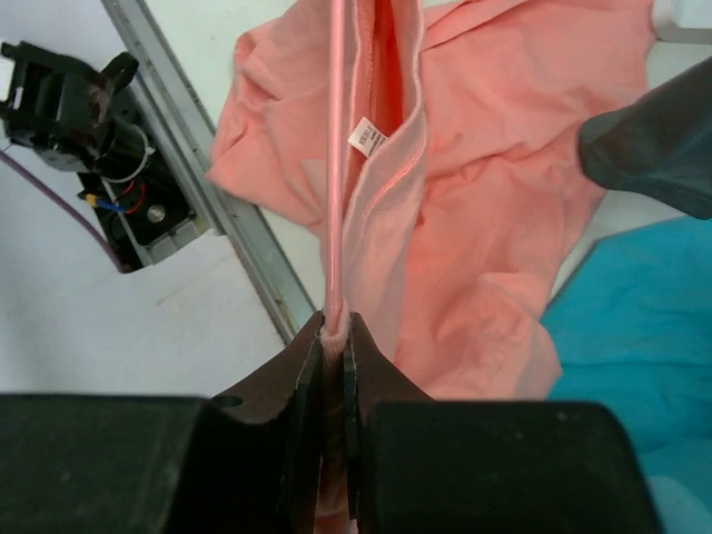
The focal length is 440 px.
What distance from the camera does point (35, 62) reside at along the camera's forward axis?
331 mm

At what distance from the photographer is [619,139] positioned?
0.23 metres

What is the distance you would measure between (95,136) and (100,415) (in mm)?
407

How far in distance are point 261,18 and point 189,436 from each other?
21.14 inches

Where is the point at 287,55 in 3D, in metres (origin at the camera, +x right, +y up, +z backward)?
(-0.066, 0.210, -0.416)

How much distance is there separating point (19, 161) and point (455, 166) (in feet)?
1.65

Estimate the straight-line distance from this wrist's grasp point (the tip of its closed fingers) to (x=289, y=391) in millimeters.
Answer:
69

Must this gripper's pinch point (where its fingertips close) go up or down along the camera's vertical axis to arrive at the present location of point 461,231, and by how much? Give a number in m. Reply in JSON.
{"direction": "up", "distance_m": 0.055}

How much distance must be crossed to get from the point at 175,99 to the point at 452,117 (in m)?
0.31

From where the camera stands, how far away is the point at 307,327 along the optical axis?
0.13 meters

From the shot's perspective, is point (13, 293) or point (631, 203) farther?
point (13, 293)

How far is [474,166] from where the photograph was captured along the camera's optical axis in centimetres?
40.8

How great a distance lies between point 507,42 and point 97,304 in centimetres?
49.7

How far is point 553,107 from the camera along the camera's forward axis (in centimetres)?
39.9

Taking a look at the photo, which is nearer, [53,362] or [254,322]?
[254,322]

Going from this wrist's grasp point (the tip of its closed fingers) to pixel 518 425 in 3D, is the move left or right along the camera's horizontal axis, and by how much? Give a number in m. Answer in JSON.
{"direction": "right", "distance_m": 0.019}

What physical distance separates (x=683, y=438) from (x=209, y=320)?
420 mm

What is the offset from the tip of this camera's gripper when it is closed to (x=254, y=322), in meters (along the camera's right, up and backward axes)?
(-0.094, -0.031, -0.277)

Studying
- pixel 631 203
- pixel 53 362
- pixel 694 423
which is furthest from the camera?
pixel 53 362

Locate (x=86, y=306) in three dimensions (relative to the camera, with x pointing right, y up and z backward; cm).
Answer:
(-29.3, -3.6, -46.8)

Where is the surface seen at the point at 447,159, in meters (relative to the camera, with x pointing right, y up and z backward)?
(0.086, 0.107, -0.409)

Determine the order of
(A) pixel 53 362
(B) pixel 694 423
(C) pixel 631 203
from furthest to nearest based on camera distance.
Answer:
(A) pixel 53 362
(C) pixel 631 203
(B) pixel 694 423

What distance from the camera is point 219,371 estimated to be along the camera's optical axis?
427mm

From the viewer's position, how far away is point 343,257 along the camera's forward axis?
141 mm

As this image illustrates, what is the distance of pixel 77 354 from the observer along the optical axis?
0.46 m

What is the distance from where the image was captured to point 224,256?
443 mm
